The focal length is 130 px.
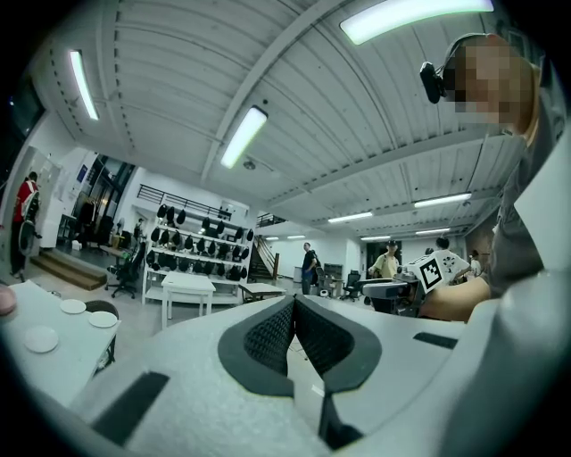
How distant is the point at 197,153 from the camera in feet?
7.06

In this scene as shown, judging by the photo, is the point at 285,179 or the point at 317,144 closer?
the point at 317,144

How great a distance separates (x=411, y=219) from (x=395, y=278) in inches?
202.85

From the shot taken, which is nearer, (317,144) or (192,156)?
(317,144)

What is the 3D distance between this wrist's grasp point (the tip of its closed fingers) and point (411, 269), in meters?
0.29

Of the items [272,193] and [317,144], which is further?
[272,193]

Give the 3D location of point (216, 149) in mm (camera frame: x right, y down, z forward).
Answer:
(-1174, -1243, 1813)

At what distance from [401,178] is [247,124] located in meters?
2.76

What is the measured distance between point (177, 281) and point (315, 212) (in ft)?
13.11

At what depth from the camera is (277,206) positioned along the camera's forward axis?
165.67 inches

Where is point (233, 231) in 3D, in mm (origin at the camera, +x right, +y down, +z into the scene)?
(-1336, 88, 3018)

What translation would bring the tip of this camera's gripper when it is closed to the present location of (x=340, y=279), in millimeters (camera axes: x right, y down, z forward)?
(1873, 1913, 4653)

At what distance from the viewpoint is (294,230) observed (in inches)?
211.96

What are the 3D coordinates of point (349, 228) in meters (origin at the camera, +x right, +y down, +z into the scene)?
(2.333, 0.008, 5.130)

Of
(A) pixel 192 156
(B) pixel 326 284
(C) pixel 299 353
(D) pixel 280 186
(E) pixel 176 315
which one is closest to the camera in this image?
(C) pixel 299 353

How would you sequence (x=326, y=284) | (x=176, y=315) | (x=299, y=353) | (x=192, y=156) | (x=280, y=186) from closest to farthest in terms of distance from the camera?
(x=299, y=353)
(x=176, y=315)
(x=192, y=156)
(x=280, y=186)
(x=326, y=284)

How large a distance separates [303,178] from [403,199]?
256.2 centimetres

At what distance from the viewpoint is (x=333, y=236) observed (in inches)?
207.63

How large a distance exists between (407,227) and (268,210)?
5106 mm

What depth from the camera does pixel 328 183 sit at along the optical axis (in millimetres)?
2454

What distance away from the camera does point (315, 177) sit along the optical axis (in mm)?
2646

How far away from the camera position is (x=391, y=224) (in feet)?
14.61

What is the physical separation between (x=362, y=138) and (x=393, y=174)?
42.40 inches

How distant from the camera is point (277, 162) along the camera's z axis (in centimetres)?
234.2

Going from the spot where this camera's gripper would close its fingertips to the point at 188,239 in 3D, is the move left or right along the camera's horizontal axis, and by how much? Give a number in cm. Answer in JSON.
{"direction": "left", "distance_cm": 187.4}

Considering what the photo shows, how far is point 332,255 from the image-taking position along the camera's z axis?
5.17 metres

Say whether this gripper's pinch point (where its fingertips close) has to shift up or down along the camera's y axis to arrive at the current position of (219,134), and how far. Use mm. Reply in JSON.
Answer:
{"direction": "up", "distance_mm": 1340}
